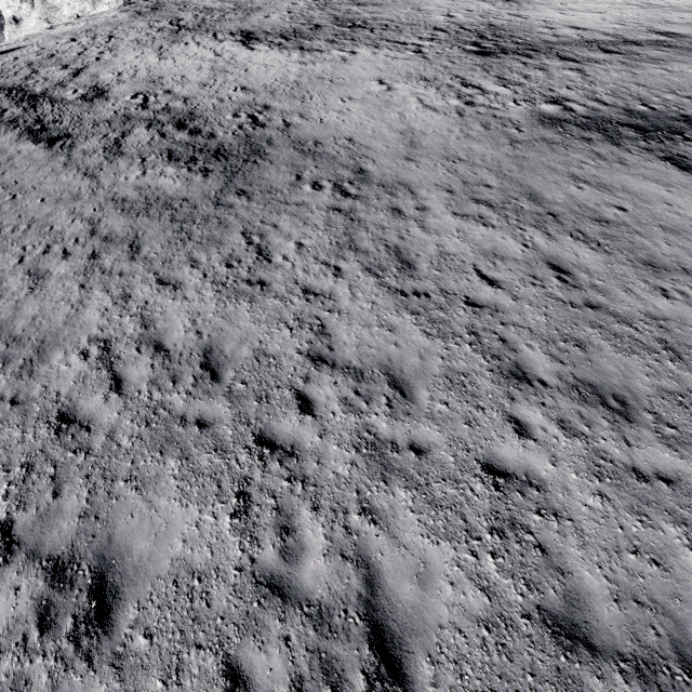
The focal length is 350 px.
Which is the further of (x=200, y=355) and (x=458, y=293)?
(x=458, y=293)

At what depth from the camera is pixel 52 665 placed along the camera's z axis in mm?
4582

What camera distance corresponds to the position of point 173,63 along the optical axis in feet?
81.1

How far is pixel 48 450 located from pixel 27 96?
84.2ft

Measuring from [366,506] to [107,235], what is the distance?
1138cm

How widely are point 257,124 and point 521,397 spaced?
17041 millimetres

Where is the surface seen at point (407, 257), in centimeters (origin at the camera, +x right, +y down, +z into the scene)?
(173, -249, 979)

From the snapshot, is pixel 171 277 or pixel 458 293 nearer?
pixel 458 293

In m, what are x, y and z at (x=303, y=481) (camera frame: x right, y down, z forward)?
(-0.74, 2.34, 5.98)

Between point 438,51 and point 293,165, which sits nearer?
point 293,165

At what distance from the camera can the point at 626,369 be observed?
720 centimetres

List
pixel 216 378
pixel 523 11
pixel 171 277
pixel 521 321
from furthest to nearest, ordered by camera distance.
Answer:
pixel 523 11 → pixel 171 277 → pixel 521 321 → pixel 216 378

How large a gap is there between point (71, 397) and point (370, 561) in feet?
22.2

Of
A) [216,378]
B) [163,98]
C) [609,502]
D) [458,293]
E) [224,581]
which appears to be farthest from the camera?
[163,98]

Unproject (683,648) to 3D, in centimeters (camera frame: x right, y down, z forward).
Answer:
(438, 392, 448)

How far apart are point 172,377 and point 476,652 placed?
7.01 meters

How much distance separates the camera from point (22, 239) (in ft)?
36.2

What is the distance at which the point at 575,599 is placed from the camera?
15.9ft

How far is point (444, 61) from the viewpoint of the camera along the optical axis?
22.7 metres

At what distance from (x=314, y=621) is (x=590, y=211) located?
13.1 metres

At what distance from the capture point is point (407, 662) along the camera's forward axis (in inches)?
177

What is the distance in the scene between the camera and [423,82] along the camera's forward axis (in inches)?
786

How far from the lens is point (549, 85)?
18.8 m
